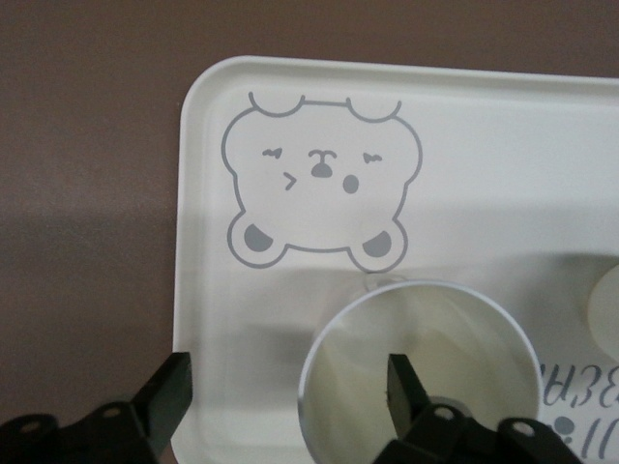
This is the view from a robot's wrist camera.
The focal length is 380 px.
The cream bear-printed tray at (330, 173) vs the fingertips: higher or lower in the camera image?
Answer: In the camera image, the cream bear-printed tray at (330, 173) appears higher than the fingertips.
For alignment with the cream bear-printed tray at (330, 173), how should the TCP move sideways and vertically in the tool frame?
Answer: Move 1.9 centimeters to the right and 9.2 centimeters up.
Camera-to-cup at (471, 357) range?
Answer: The depth is 16.0 centimeters.
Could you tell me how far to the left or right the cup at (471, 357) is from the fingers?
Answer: I'd say 7.9 centimeters to the right.
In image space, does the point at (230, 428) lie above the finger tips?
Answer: No.
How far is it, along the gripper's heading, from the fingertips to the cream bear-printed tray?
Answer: Around 3.9 centimeters forward.
